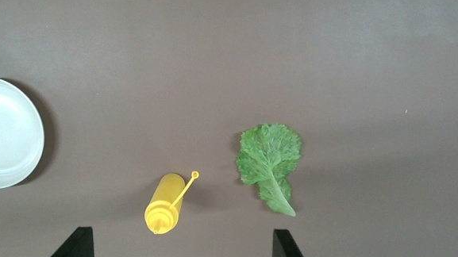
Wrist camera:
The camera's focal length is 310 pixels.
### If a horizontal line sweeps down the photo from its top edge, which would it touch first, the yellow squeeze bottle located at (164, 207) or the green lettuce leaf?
The green lettuce leaf

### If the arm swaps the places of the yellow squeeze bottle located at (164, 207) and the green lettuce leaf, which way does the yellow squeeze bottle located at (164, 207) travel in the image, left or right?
Right

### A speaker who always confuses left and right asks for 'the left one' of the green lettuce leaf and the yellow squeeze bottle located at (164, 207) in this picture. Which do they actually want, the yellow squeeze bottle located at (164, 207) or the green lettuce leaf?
The green lettuce leaf

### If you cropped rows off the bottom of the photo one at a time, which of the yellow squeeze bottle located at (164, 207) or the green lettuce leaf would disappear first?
The yellow squeeze bottle

